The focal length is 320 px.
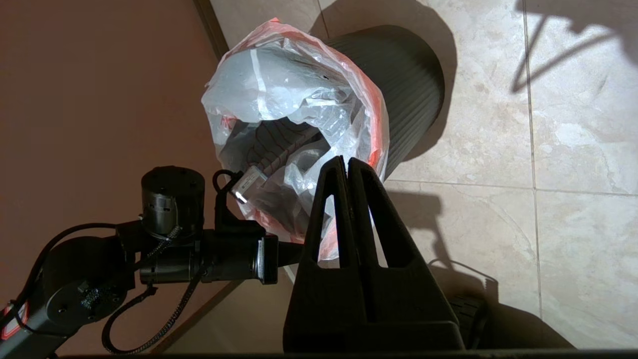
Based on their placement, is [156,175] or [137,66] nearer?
[156,175]

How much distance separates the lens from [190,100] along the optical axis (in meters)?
0.73

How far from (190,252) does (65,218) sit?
42.4 cm

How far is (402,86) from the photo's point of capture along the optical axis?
412mm

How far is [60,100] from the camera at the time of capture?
564mm

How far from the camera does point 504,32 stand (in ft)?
1.36

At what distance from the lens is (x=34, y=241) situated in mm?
561

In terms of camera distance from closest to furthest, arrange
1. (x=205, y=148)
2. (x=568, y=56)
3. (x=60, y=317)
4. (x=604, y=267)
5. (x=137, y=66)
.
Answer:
(x=60, y=317), (x=568, y=56), (x=604, y=267), (x=137, y=66), (x=205, y=148)

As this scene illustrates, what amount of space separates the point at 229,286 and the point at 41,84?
56.0 centimetres

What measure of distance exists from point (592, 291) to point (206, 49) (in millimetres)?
878

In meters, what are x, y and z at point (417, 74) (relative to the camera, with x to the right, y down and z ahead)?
(0.135, -0.143, 0.439)

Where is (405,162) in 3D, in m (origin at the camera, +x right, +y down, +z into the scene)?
(0.166, -0.034, 0.616)

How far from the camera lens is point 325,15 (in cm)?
56.1

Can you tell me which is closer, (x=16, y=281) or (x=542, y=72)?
(x=542, y=72)

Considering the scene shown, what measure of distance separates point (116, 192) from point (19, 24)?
1.023 ft

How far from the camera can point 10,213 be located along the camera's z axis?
0.53 metres

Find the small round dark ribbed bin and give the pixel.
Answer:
(405, 94)

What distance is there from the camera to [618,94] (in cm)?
37.3
